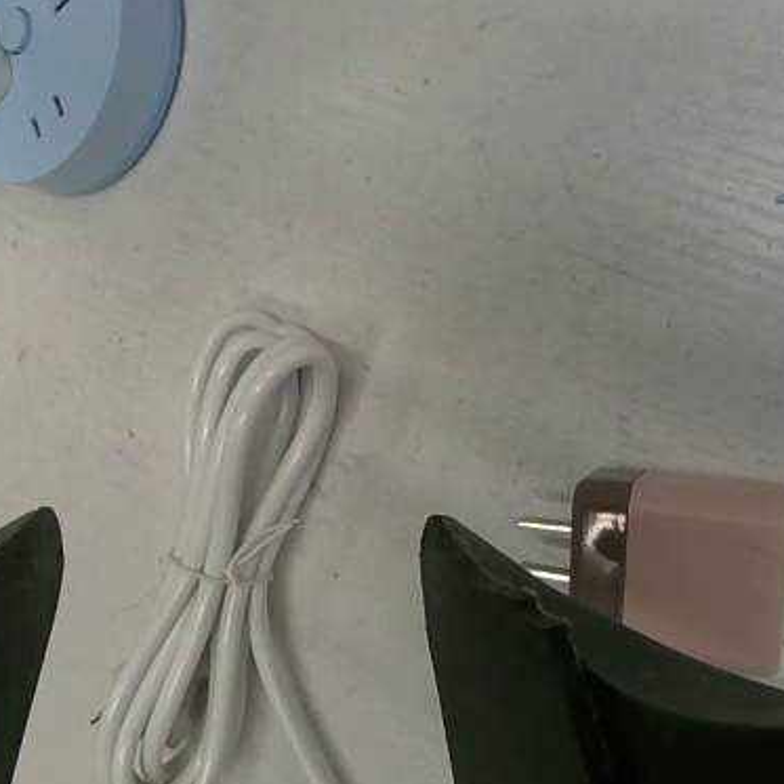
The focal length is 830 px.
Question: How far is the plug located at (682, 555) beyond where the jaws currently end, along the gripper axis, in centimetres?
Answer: approx. 1.3 cm

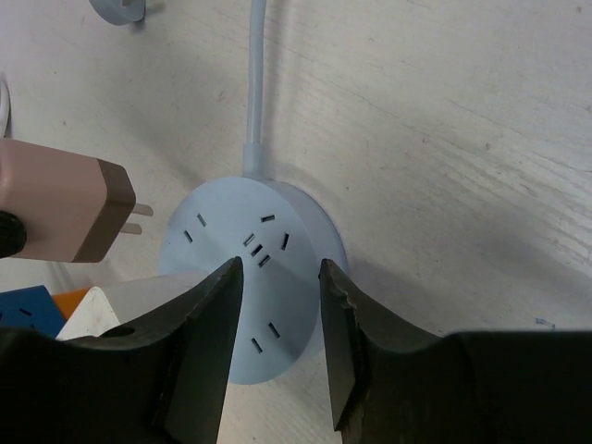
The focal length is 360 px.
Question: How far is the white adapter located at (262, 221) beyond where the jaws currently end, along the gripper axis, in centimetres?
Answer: approx. 2.4 cm

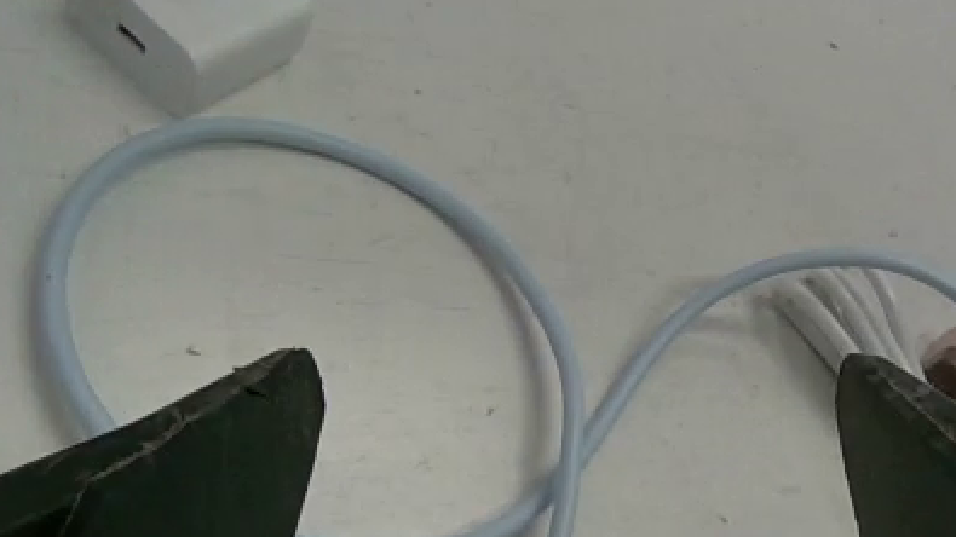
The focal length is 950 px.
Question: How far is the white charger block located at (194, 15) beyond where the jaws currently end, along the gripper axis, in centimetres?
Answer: approx. 17.4 cm

